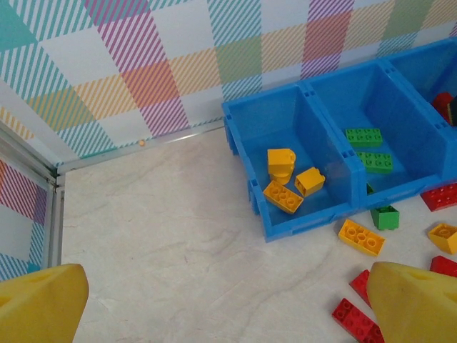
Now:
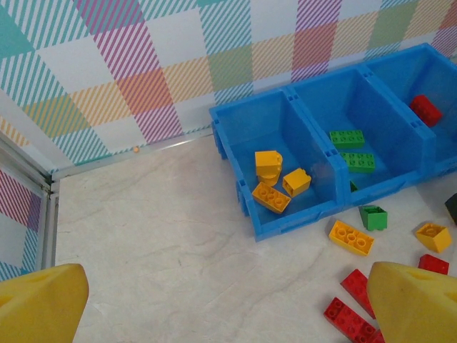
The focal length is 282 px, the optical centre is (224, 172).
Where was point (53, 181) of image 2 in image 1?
[58, 174]
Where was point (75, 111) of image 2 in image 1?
[79, 104]
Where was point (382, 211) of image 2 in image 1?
[394, 210]
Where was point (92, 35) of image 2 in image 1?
[96, 26]
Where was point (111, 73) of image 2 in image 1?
[116, 65]
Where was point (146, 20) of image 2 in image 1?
[151, 10]
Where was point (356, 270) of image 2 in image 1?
[366, 271]
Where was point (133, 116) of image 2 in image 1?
[138, 109]
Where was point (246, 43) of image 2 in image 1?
[256, 34]
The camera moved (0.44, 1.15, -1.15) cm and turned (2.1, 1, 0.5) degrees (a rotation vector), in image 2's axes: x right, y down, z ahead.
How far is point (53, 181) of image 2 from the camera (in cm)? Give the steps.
Match in image 1: (58, 174)
Lens distortion: small
With the camera's turn undone = (58, 174) rotated by (-2.1, -1, -0.5) degrees = (51, 186)
Disparity in y = 186 - 181 = 5 px, too small to triangulate
Depth by eye ≈ 62.9 cm
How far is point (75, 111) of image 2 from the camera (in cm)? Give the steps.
Match in image 1: (79, 104)
Lens distortion: small
With the camera's turn undone = (79, 104) rotated by (-2.1, -1, -0.5) degrees = (73, 116)
Disparity in y = 116 - 111 = 5 px, too small to triangulate
Depth by eye ≈ 53.4 cm
